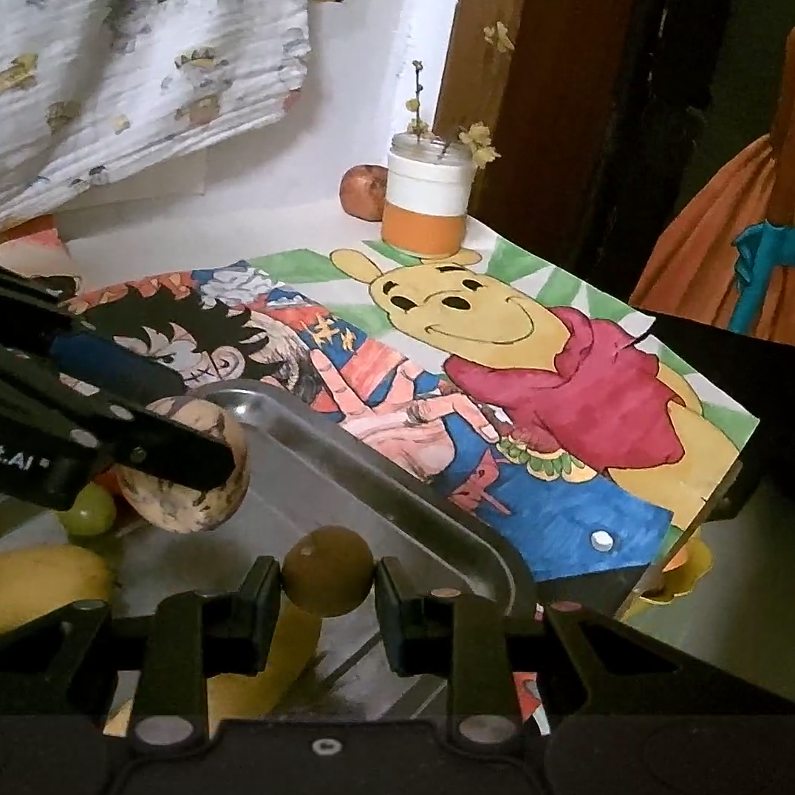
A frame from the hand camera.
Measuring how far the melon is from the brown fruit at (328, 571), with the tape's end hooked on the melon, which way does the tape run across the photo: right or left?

Right.

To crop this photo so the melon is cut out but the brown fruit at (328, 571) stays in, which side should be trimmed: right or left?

Left.

